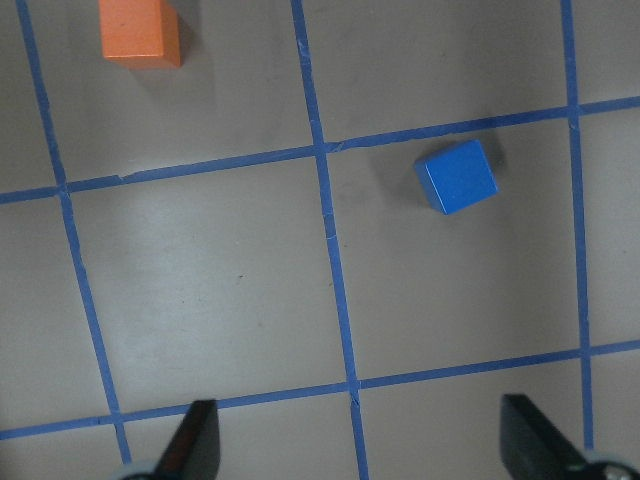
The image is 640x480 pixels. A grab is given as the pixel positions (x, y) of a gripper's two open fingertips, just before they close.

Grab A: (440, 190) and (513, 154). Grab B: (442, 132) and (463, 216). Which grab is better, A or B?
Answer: B

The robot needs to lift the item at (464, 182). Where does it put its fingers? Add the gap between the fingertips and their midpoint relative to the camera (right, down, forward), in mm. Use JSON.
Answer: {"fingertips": [[414, 192], [488, 158]], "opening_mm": 72, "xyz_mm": [116, -58, 419]}

